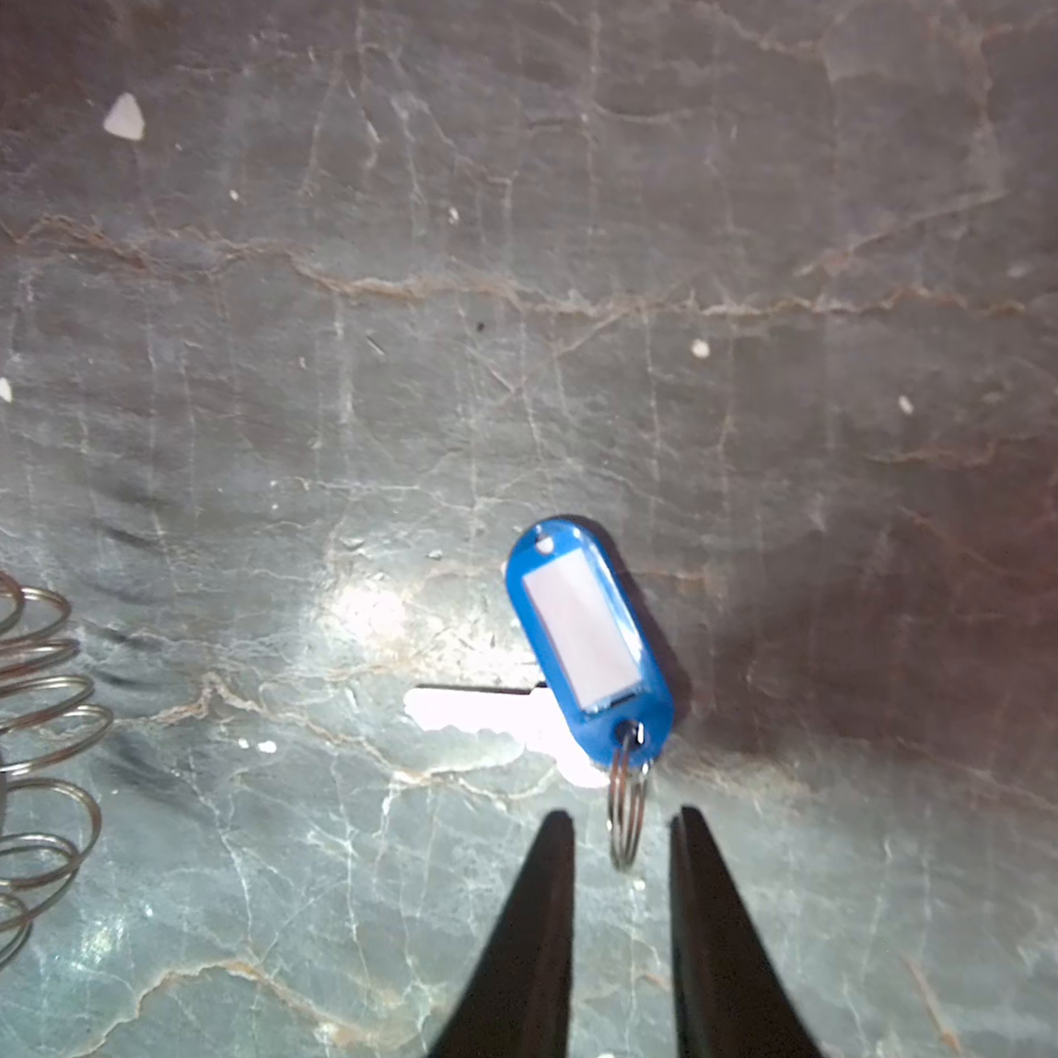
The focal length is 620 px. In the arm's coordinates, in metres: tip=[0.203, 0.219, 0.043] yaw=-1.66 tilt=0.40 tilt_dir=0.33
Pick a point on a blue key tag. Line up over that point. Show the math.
Blue key tag: pixel (588, 616)
Going straight down, the gripper lands at: (642, 755)
Gap right in the picture ≈ -0.011 m
Gap up in the picture ≈ 0.026 m
Picture right, in the arm's axes = (cos(yaw), sin(yaw)) = (cos(-1.66), sin(-1.66)) = (-0.089, -0.996)
Picture up, in the arm's axes = (-sin(yaw), cos(yaw)) = (0.996, -0.089)
Move = gap right · picture right + gap up · picture up = -0.011 · (-0.089, -0.996) + 0.026 · (0.996, -0.089) = (0.027, 0.009) m
Goal = tip + move = (0.203, 0.219) + (0.027, 0.009) = (0.230, 0.228) m
Distance to move = √(0.027² + 0.009²) = 0.028 m
Lined up already (within 0.02 m)? 0.028 ≥ 0.02, so no
